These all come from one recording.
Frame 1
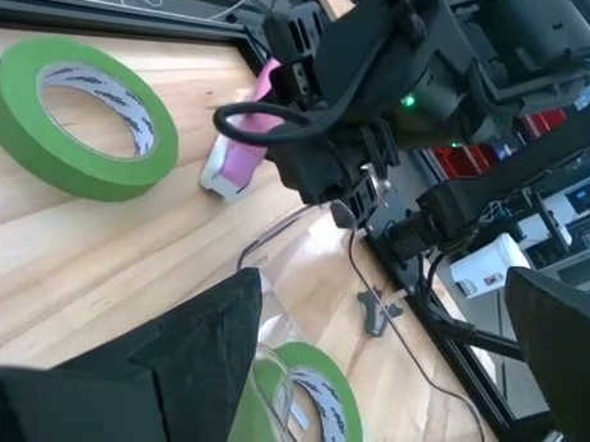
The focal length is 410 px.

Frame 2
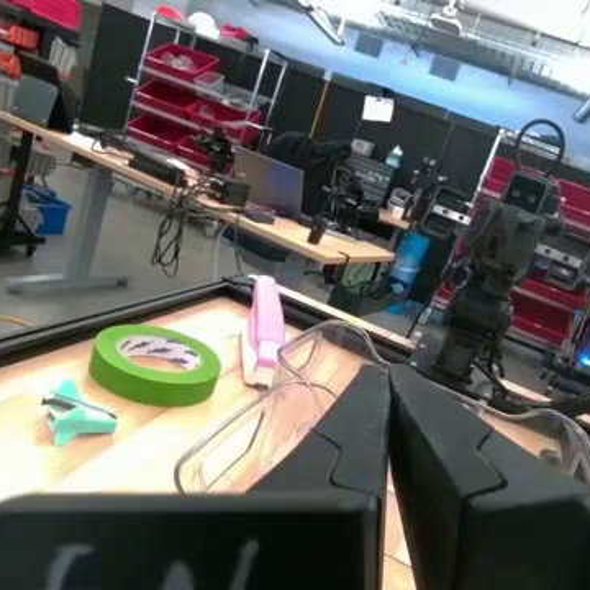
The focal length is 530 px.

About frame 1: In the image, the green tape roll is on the left.
